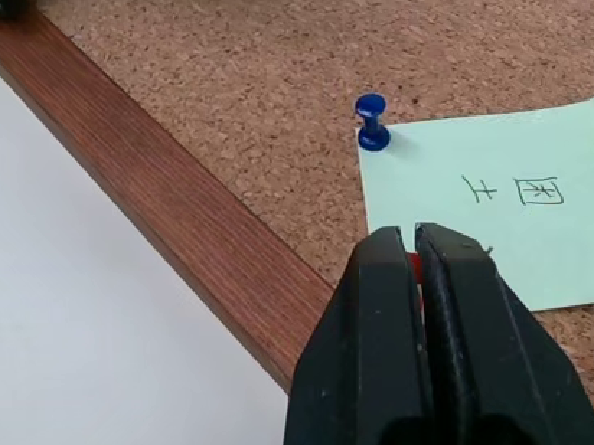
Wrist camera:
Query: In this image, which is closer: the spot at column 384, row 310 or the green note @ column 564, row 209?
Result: spot at column 384, row 310
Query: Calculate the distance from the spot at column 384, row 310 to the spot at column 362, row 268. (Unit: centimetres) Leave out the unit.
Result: 1.0
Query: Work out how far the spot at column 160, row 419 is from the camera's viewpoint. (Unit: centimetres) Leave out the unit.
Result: 11.5
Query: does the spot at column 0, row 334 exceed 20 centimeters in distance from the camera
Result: No
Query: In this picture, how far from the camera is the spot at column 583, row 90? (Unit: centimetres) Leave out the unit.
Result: 13.6
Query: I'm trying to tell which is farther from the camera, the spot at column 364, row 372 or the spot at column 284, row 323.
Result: spot at column 284, row 323
